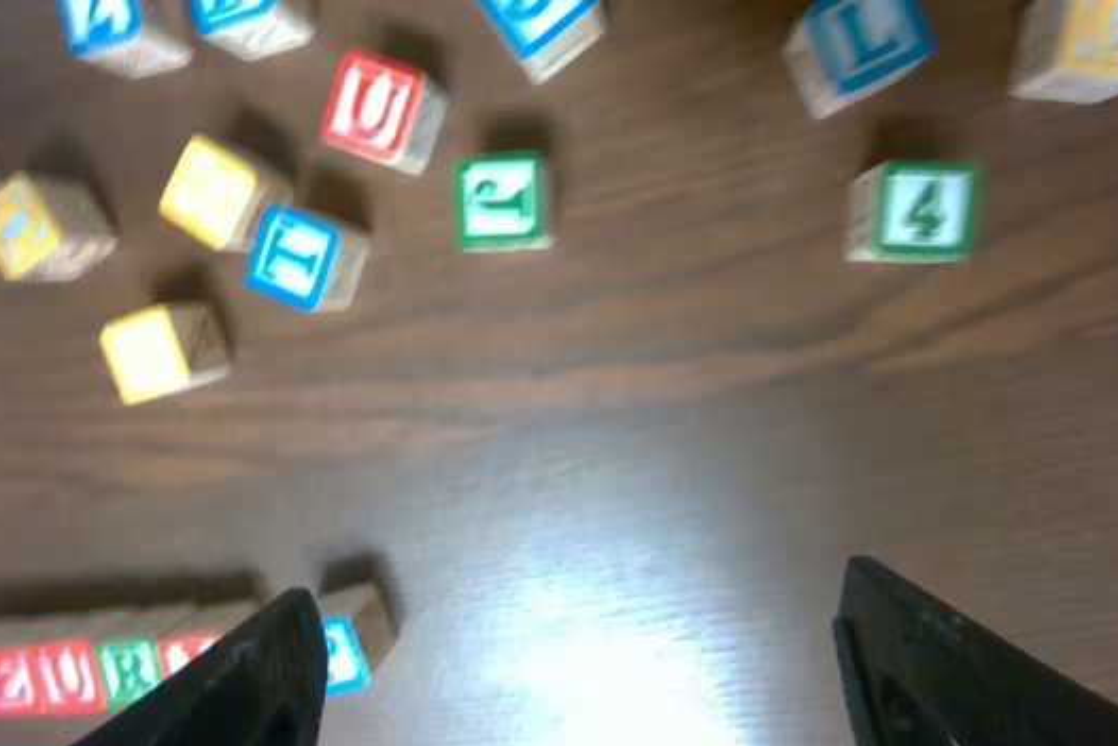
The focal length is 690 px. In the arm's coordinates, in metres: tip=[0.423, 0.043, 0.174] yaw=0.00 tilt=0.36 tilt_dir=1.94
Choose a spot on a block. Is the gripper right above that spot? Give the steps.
Block: pixel (387, 105)
Going straight down, the gripper lands at: (622, 427)
Offset right in the image ≈ -0.081 m
Offset up in the image ≈ 0.116 m
Image right, in the arm's axes = (cos(yaw), sin(yaw)) = (cos(0.00), sin(0.00)) = (1.000, 0.000)
Image up, in the arm's axes = (-sin(yaw), cos(yaw)) = (0.000, 1.000)
Move = offset right × image right + offset up × image up = -0.081 × (1.000, 0.000) + 0.116 × (0.000, 1.000) = (-0.081, 0.116) m
Target = tip + move = (0.423, 0.043) + (-0.081, 0.116) = (0.342, 0.159) m
Distance to move = √((-0.081)² + 0.116²) = 0.141 m
Lined up (within 0.02 m)? 0.141 ≥ 0.02, so no
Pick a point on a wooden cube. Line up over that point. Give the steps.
Wooden cube: pixel (166, 351)
Going straight down, the gripper lands at: (622, 427)
Offset right in the image ≈ -0.173 m
Offset up in the image ≈ 0.029 m
Image right, in the arm's axes = (cos(yaw), sin(yaw)) = (cos(0.00), sin(0.00)) = (1.000, 0.000)
Image up, in the arm's axes = (-sin(yaw), cos(yaw)) = (0.000, 1.000)
Move = offset right × image right + offset up × image up = -0.173 × (1.000, 0.000) + 0.029 × (0.000, 1.000) = (-0.173, 0.029) m
Target = tip + move = (0.423, 0.043) + (-0.173, 0.029) = (0.250, 0.072) m
Distance to move = √((-0.173)² + 0.029²) = 0.175 m
Lined up before moving (within 0.02 m)? 0.175 ≥ 0.02, so no
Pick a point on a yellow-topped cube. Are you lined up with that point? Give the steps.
Yellow-topped cube: pixel (222, 183)
Going straight down, the gripper lands at: (622, 427)
Offset right in the image ≈ -0.146 m
Offset up in the image ≈ 0.091 m
Image right, in the arm's axes = (cos(yaw), sin(yaw)) = (cos(0.00), sin(0.00)) = (1.000, 0.000)
Image up, in the arm's axes = (-sin(yaw), cos(yaw)) = (0.000, 1.000)
Move = offset right × image right + offset up × image up = -0.146 × (1.000, 0.000) + 0.091 × (0.000, 1.000) = (-0.146, 0.091) m
Target = tip + move = (0.423, 0.043) + (-0.146, 0.091) = (0.277, 0.134) m
Distance to move = √((-0.146)² + 0.091²) = 0.172 m
Lined up (within 0.02 m)? 0.172 ≥ 0.02, so no
